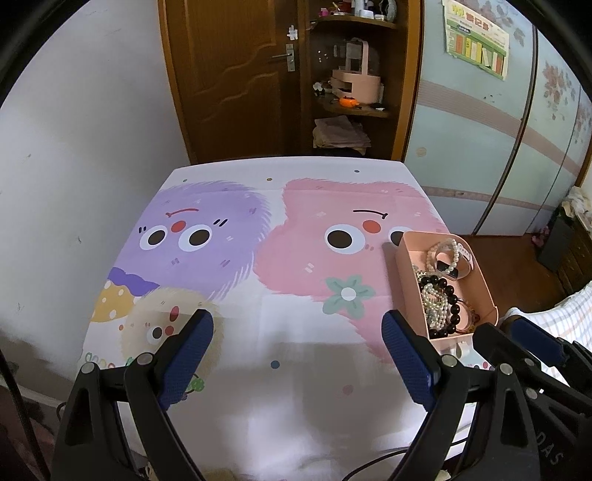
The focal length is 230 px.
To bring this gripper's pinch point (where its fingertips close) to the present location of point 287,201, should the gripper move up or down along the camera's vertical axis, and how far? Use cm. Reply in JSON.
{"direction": "up", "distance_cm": 13.1}

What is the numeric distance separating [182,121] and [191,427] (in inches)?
66.11

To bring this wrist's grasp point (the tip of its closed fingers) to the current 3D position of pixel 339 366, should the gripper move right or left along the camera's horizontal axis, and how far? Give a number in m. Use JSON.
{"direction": "right", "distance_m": 0.051}

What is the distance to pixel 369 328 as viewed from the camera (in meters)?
0.265

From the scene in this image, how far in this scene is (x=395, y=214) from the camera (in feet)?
1.342

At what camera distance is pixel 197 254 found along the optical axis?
1.166 ft

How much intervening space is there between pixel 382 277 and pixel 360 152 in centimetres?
103.9

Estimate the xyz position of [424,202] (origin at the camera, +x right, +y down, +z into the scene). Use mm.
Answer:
(289, -108, 438)

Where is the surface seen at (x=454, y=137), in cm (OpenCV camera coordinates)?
(73.3, -52.0, 75.9)

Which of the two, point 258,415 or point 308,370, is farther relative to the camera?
point 308,370

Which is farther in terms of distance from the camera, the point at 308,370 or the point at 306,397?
the point at 308,370

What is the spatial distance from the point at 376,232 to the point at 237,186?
310 millimetres

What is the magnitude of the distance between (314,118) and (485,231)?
144.6cm

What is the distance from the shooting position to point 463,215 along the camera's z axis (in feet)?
3.689

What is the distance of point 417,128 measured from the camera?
0.760m

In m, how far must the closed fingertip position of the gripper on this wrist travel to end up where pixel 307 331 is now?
0.152

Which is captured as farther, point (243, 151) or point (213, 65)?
point (243, 151)

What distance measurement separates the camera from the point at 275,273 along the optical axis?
328 millimetres

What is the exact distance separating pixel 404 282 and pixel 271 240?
8.51 inches

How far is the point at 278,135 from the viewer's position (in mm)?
1413

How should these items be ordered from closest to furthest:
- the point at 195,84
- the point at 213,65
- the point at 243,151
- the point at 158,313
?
the point at 158,313 < the point at 213,65 < the point at 195,84 < the point at 243,151

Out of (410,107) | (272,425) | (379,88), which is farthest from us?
(379,88)

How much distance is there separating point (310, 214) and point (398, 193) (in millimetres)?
214

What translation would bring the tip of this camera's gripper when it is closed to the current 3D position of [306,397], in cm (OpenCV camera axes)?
(1.3, 12.6, 8.3)

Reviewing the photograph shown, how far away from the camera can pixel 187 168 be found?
564mm

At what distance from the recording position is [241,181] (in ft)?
1.630

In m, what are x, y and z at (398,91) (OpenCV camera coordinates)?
(0.407, -0.625, 0.661)
